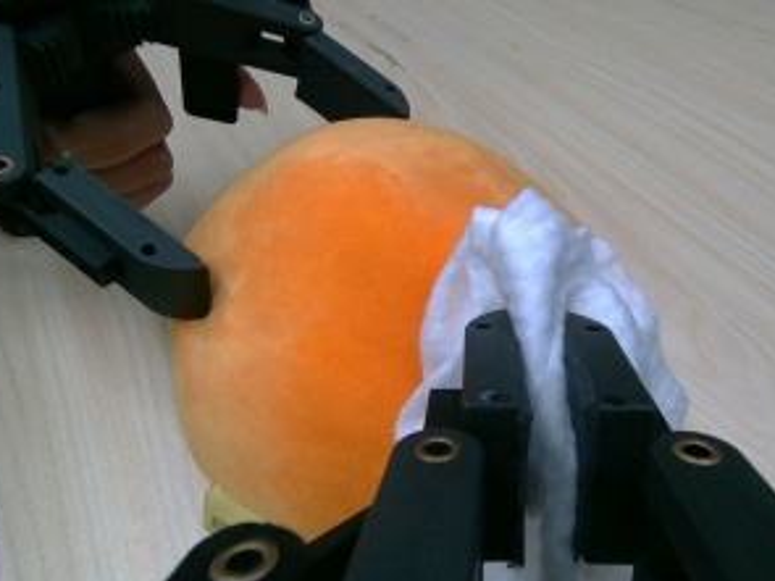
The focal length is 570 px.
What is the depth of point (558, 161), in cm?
30.5
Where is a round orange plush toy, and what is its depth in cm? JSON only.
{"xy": [321, 240], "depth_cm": 12.9}
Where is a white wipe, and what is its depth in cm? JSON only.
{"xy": [534, 269], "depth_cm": 10.4}
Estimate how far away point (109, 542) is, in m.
0.18
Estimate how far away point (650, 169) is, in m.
0.30
